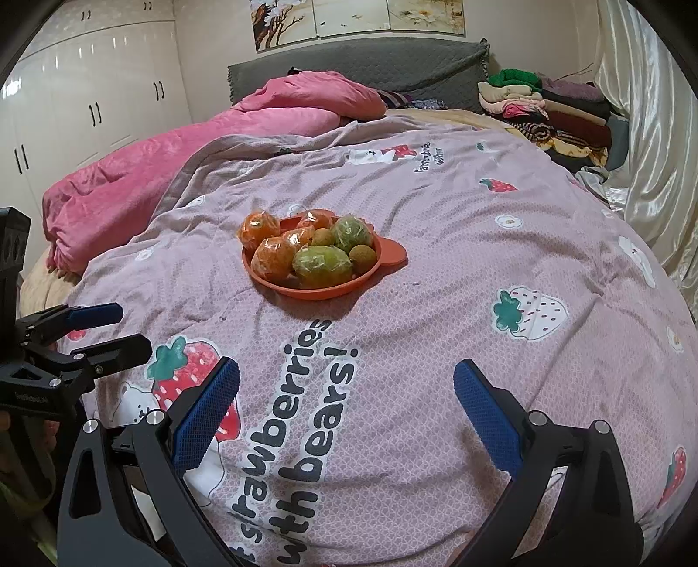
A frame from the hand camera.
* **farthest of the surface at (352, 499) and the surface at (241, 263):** The surface at (241, 263)
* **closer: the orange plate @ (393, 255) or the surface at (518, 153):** The orange plate @ (393, 255)
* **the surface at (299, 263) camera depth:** 22.3 cm
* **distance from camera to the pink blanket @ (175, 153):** 43.7 cm
